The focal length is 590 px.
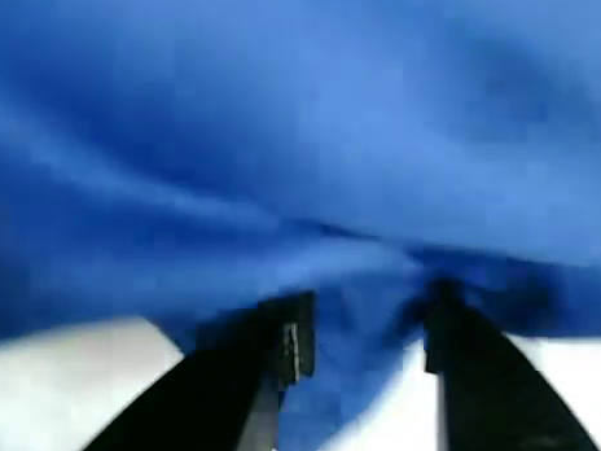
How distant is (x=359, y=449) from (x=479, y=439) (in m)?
0.07

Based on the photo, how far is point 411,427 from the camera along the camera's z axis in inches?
5.88

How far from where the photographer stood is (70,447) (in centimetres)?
14.5

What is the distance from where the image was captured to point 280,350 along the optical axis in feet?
0.38

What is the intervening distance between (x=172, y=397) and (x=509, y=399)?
54mm

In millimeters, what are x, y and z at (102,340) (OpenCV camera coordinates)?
(-42, 24, 128)

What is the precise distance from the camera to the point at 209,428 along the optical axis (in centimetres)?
9.0

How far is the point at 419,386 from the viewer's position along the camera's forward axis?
0.457 ft

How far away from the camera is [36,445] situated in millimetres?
144

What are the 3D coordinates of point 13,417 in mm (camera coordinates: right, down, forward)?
(-65, 44, 138)

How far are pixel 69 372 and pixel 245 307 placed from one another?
0.04 m

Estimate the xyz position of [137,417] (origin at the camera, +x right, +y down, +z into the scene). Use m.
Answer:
(-0.025, 0.029, 0.092)

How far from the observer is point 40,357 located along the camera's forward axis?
12.9cm

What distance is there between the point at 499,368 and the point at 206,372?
0.05m

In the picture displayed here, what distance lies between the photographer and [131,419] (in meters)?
0.09

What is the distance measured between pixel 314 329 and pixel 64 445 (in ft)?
0.22

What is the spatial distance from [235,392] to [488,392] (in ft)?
0.14

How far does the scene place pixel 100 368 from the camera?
0.434ft
